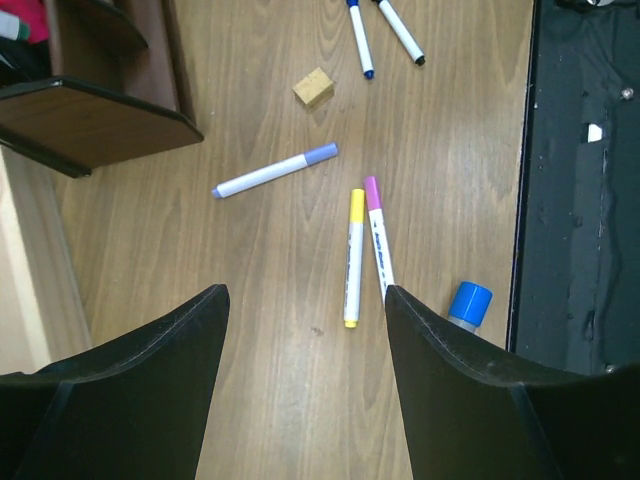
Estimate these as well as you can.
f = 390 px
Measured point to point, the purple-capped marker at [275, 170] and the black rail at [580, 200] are 27.2 cm apart.
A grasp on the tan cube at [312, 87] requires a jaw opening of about 3.5 cm.
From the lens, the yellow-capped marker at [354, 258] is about 34.6 cm away.
